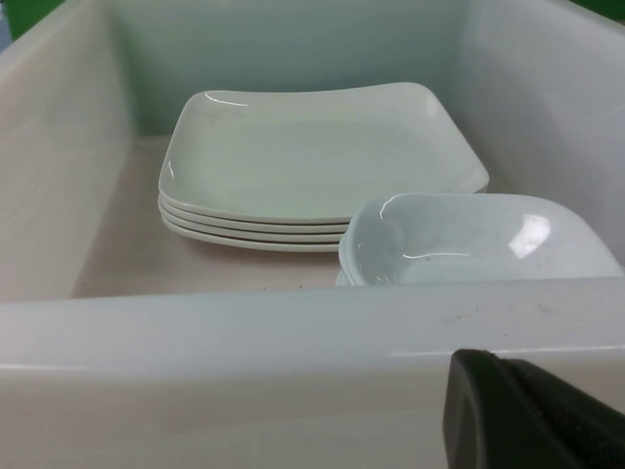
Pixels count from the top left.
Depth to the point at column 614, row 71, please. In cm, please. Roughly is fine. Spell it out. Thirty-seven centimetres
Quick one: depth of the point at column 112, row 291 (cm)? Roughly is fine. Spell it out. Thirty-seven centimetres
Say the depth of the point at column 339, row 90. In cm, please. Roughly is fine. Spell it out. Fifty-seven centimetres
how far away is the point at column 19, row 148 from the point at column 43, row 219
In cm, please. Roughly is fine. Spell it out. Five centimetres
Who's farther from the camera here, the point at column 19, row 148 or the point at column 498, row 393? The point at column 19, row 148
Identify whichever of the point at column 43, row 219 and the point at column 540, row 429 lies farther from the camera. The point at column 43, row 219
